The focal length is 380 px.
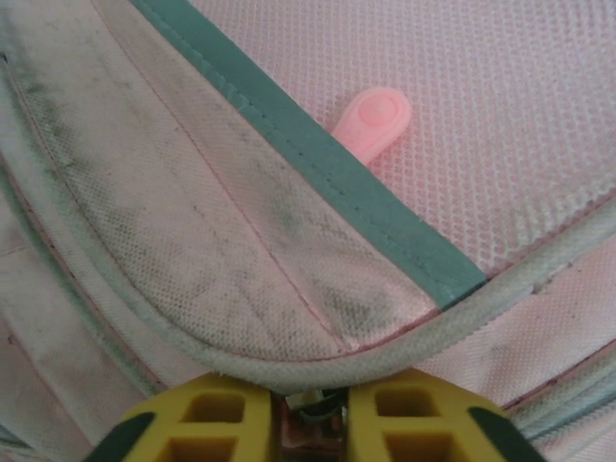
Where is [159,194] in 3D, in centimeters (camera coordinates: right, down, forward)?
(-3.0, -0.7, 7.9)

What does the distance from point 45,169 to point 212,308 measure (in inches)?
2.03

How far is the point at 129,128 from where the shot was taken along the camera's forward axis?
3.25 inches

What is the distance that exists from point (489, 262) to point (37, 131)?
0.101 m

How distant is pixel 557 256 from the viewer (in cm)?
6.5

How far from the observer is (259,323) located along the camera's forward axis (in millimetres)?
69

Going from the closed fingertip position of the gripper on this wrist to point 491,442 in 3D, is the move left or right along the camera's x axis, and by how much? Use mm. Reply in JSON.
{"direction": "right", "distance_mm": 27}

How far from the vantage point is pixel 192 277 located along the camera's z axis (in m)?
0.073

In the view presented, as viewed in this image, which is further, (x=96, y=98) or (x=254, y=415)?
(x=96, y=98)

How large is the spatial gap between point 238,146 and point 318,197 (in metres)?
0.020

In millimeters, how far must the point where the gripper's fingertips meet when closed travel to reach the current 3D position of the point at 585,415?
75

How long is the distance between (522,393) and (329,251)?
6.8 cm

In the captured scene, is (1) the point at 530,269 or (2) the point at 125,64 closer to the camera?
(1) the point at 530,269

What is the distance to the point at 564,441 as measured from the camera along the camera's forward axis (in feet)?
0.326

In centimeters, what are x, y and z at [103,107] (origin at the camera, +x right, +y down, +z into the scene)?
(-4.6, -2.8, 8.4)

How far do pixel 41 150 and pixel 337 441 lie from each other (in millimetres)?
92

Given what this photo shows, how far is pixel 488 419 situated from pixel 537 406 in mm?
48

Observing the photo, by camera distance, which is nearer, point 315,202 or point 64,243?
point 315,202

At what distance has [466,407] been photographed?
0.210 feet

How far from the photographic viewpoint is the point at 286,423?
0.077m

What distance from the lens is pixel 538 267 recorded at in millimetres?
64

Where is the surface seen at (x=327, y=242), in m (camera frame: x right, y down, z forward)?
(0.004, 0.002, 0.069)

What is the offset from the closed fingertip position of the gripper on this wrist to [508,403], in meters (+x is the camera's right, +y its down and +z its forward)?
(0.051, 0.010, 0.001)

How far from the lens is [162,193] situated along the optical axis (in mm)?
79
